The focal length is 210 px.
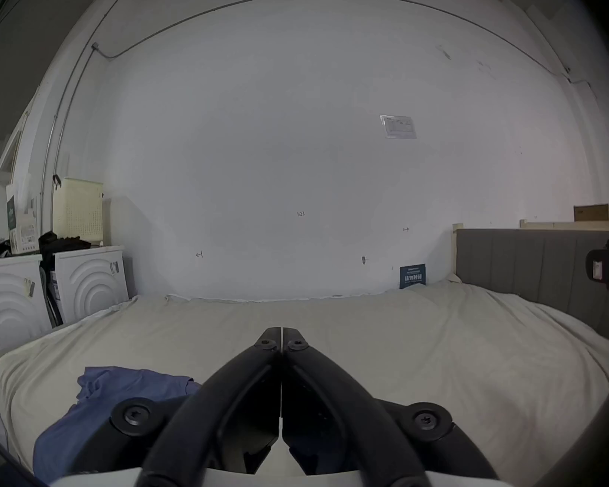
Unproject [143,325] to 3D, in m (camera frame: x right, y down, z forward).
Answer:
(-0.655, 0.352, 0.663)

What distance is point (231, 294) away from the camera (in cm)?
120.6

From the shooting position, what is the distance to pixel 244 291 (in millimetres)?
1202

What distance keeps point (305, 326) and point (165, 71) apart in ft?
7.055

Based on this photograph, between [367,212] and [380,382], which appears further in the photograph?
[367,212]

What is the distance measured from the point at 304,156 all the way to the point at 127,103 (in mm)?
1737

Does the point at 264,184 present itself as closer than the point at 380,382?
No

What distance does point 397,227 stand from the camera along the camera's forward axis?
1.164m

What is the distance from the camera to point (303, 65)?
1.103m

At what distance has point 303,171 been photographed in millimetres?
1156

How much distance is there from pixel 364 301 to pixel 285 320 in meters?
0.400

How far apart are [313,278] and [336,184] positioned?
54.9 centimetres

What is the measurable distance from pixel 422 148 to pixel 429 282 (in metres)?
0.833

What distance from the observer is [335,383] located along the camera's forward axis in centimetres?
6.4

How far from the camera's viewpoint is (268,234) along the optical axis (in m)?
1.183

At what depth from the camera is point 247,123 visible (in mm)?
1143

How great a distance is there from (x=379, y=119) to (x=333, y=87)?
0.360 meters

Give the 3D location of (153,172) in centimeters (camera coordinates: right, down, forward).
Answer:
(-105.3, -49.6, 118.0)

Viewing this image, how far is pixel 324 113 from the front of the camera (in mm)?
1128

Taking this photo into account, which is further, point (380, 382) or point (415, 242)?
point (415, 242)

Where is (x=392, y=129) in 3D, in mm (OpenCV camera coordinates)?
(560, -698, 1123)
